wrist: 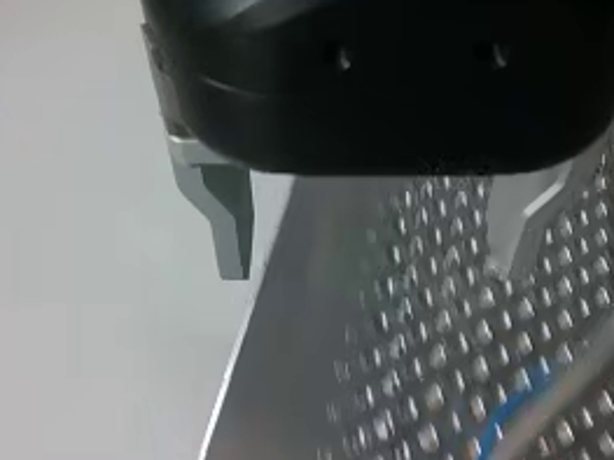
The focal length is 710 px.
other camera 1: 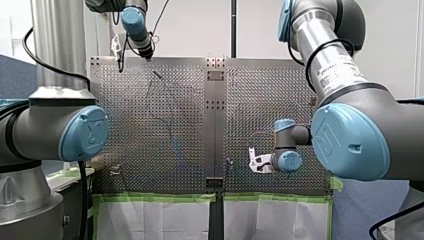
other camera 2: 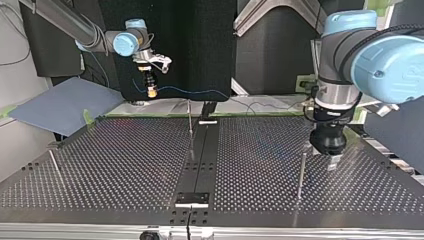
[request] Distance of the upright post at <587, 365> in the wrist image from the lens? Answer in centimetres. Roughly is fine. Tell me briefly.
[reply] Close to 20 cm.
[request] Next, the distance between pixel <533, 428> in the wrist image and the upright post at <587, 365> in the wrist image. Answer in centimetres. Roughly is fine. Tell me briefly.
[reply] 4 cm or so.
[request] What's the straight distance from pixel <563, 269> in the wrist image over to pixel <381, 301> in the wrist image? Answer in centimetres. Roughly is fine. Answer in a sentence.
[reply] I get 11 cm.
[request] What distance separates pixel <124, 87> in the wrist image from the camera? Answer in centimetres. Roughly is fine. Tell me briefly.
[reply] 43 cm or so.
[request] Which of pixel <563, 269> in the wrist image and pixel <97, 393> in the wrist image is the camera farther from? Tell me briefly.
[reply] Pixel <563, 269> in the wrist image.
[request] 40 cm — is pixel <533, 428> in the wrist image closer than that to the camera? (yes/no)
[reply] Yes.
